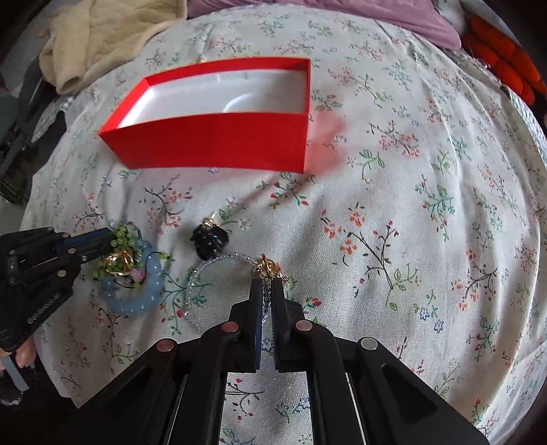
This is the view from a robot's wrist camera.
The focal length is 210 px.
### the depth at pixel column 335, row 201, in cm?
14.0 cm

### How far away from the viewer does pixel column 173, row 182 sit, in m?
0.161 m

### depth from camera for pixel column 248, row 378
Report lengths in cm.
10.8 cm

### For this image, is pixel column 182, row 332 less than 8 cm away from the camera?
no

